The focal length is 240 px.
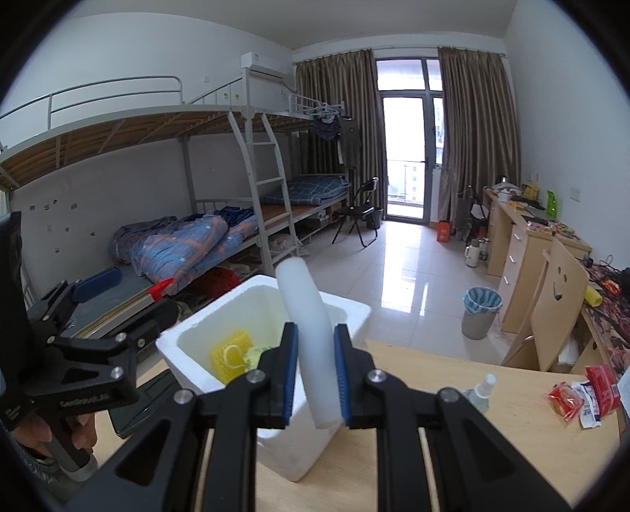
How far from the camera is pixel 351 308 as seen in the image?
0.253 meters

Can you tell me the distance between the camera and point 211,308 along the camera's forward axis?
26.7 cm

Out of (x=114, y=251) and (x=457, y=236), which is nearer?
(x=114, y=251)

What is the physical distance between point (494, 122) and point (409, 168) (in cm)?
151.1

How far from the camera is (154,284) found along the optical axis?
47.44 inches

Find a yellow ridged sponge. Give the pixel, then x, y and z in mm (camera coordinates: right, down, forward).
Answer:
(230, 354), at (-104, 106, 270)

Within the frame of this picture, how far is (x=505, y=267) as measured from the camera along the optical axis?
1.356 m

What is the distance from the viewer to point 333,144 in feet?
10.788

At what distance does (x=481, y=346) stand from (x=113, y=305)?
221.8cm

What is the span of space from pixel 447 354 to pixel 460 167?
2475 mm

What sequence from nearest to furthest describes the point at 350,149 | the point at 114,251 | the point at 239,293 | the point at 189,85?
the point at 239,293 → the point at 114,251 → the point at 189,85 → the point at 350,149

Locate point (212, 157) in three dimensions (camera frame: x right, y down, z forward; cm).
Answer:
(-117.1, -125.2, 236.0)

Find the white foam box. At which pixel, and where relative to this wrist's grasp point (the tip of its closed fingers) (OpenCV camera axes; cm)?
[271, 444], offset (-3.2, 8.7, 0.5)

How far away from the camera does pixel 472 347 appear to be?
120.2cm

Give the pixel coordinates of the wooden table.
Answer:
[525,433]

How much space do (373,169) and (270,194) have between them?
1.508m

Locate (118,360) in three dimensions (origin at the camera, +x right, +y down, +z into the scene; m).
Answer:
(-0.100, 0.047, 0.085)

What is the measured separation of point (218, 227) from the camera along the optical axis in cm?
146.6

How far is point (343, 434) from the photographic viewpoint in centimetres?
26.1

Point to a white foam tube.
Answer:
(311, 339)

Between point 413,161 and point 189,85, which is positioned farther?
point 413,161
